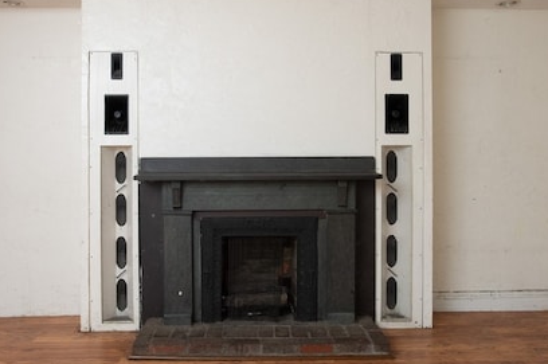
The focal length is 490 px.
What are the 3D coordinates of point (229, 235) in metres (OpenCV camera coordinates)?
(-0.29, 0.34, 3.19)

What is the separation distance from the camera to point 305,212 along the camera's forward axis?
3.19 m

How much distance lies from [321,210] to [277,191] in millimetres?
310

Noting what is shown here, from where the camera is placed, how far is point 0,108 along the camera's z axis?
3399 millimetres

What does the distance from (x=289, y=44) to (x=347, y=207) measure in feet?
3.63

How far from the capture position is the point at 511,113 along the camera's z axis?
3.62 metres

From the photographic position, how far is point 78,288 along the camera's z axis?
3.52 m

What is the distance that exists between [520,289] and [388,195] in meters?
1.26

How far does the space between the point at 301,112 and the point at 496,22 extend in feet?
5.33

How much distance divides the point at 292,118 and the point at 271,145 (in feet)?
0.71

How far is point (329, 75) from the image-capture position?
10.4 ft

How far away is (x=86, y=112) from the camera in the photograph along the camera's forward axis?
3113mm

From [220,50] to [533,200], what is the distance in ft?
8.13

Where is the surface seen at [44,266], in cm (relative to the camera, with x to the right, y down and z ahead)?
(-163, 60, 349)

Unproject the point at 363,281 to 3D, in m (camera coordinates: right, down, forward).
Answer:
(0.58, 0.65, 3.31)

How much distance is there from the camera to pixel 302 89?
3.17 m

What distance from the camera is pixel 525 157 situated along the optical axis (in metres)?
3.64

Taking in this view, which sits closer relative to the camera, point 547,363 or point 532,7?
point 547,363

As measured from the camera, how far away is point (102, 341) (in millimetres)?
3032
